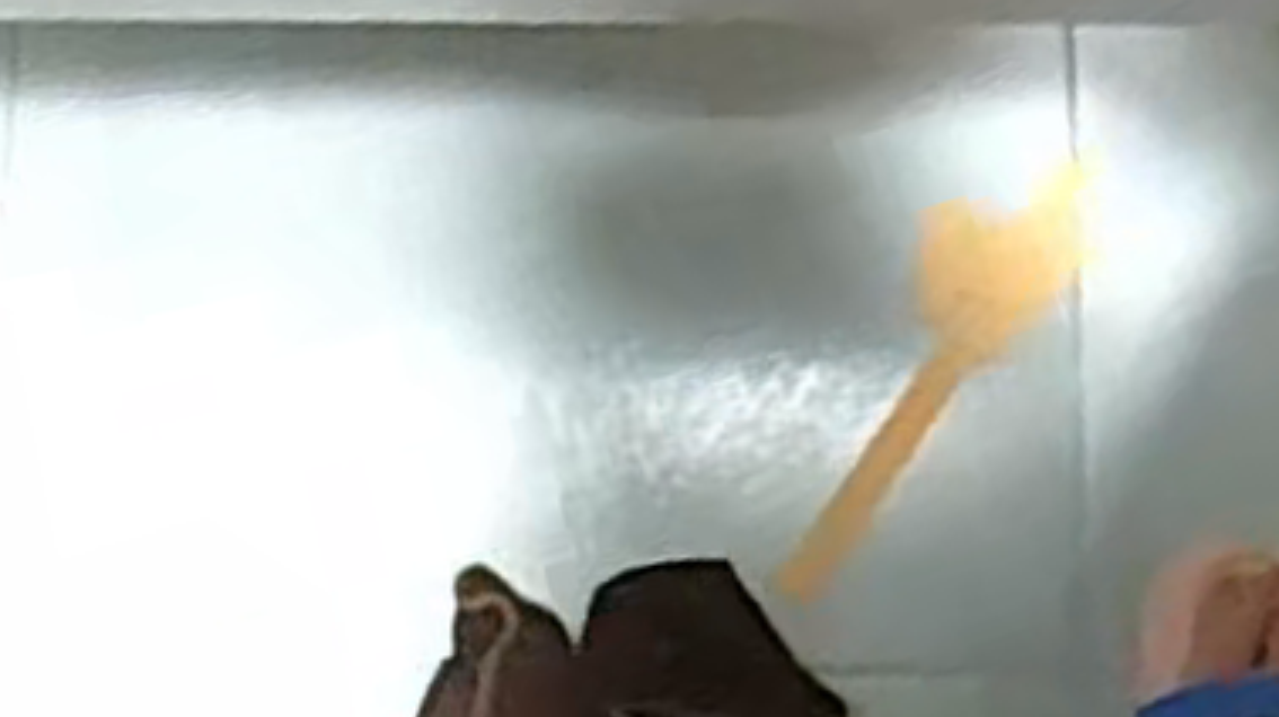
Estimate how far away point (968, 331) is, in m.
0.84
